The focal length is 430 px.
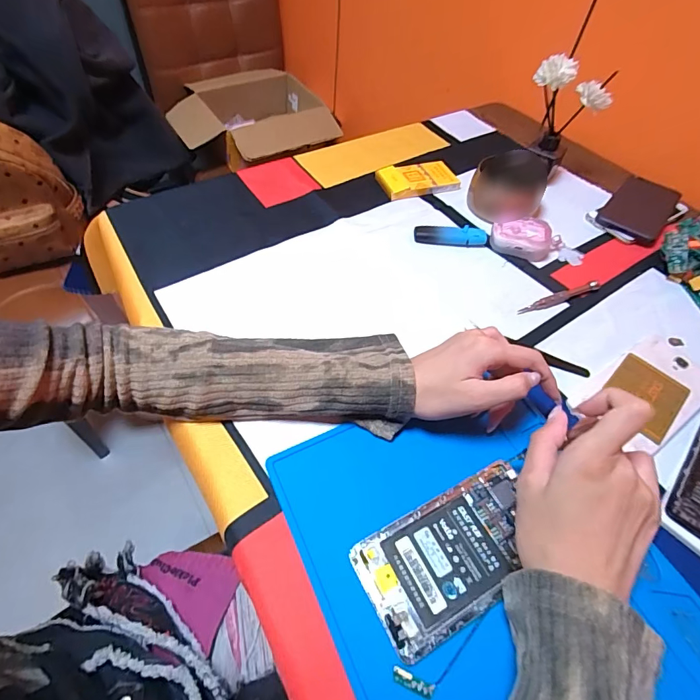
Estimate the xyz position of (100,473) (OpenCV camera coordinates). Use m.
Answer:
(-0.637, 0.311, 1.093)

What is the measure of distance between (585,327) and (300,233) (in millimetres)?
324

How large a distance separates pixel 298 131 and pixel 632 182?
82.5 cm

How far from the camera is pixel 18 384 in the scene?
0.871 feet

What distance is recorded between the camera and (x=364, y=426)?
1.167 ft

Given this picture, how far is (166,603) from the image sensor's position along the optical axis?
42.0 cm

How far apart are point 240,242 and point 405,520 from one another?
33.9cm

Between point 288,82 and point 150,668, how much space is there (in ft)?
4.183

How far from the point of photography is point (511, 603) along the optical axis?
10.73 inches

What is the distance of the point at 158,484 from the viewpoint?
3.599 feet

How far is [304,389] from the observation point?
0.337 m

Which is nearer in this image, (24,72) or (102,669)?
(102,669)

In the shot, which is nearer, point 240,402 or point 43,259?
point 240,402

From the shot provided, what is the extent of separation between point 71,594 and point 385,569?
0.987 feet

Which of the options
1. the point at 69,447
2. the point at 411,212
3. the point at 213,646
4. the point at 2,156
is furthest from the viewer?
the point at 69,447

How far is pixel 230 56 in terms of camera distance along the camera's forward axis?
113.1 centimetres

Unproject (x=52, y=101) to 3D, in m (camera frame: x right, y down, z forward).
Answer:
(-0.550, -0.460, 0.732)

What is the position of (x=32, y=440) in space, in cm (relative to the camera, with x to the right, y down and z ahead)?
(-80.9, 22.8, 108.0)

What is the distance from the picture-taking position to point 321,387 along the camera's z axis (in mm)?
336

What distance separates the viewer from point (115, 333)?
0.325 m

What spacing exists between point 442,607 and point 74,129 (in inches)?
38.35

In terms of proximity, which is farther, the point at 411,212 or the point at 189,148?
the point at 189,148

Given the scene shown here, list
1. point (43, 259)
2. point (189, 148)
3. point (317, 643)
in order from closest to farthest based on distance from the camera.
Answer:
point (317, 643)
point (43, 259)
point (189, 148)
